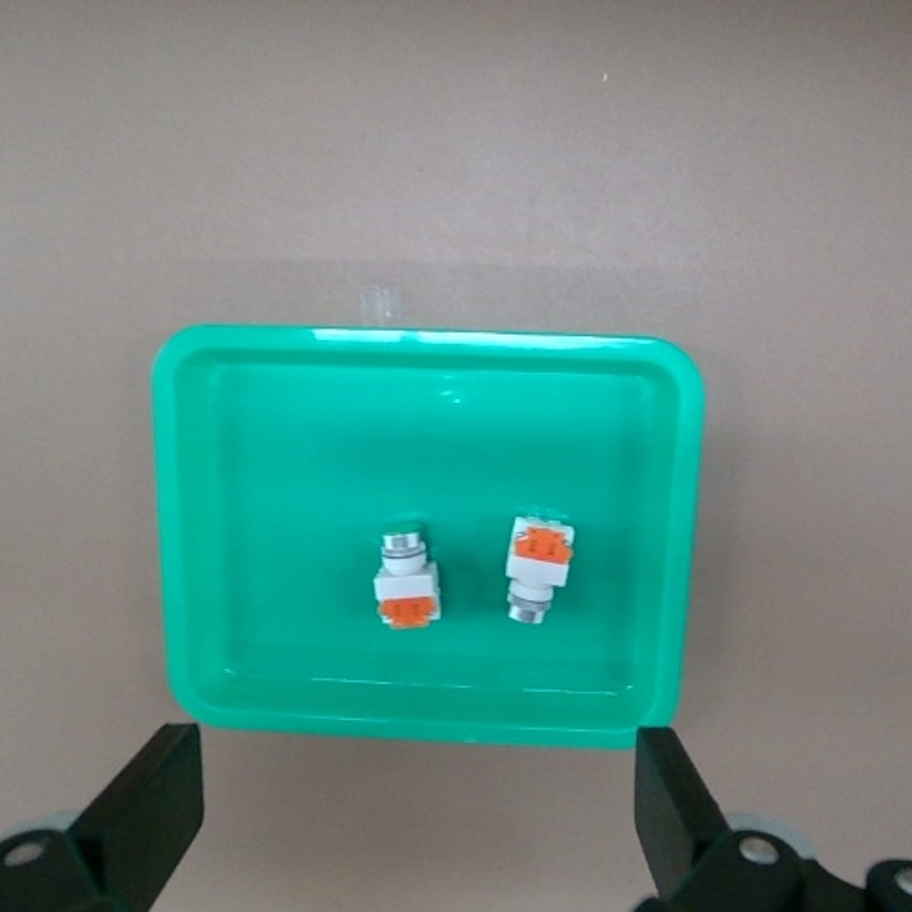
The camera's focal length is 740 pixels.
(1) In the wrist camera image, what side-to-side and up-down translation aligns the tool tip with the tray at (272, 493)? Roughly is fine. Answer in a sentence.
Solution: The alignment correction needed for the tray in the gripper's own frame is 12 centimeters left and 1 centimeter up.
(2) Distance from the jaw tips to the tray along the approach axis? Roughly is fine. Answer in a sentence.
Solution: Projected onto the approach axis, the distance from the fingertips to the tray comes to 33 centimeters.
(3) What is the fingertip distance to the buttons? Roughly is fine. Answer in a sentence.
Solution: From the fingertips, the distance to the buttons comes to 30 centimeters.
